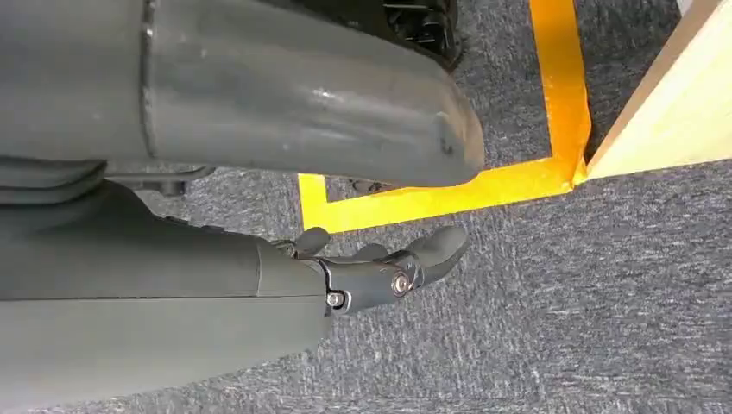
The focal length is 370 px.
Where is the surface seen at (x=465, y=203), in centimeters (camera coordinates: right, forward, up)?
(16.3, 61.4, 1.1)

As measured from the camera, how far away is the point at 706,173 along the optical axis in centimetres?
48.8

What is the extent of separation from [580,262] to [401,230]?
27.9 cm

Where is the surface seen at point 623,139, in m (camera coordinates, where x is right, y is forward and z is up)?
(0.232, 0.334, 0.064)

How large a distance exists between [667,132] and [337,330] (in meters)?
0.573

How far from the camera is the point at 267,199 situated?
779mm

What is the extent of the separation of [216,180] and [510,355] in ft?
2.239

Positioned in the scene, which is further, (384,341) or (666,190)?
(384,341)

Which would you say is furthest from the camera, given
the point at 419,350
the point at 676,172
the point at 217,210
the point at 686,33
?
the point at 217,210

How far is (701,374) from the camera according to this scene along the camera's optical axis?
0.480 metres

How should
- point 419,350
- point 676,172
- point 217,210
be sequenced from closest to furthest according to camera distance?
point 676,172 < point 419,350 < point 217,210

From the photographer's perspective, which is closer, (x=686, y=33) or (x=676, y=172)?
(x=686, y=33)

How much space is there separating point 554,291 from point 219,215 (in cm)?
67.3

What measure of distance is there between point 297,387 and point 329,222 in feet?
1.083

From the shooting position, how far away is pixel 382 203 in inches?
26.53

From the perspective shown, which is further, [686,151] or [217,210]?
[217,210]

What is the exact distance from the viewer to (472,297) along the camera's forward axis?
601 mm

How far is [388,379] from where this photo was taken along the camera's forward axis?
25.62 inches

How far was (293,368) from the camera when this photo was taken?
732 mm

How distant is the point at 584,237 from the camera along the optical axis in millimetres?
541

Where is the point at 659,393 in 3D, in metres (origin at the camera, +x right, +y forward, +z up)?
(0.393, 0.496, -0.247)

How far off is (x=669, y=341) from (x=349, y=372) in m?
0.491

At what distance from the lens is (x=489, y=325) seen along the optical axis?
1.929 ft
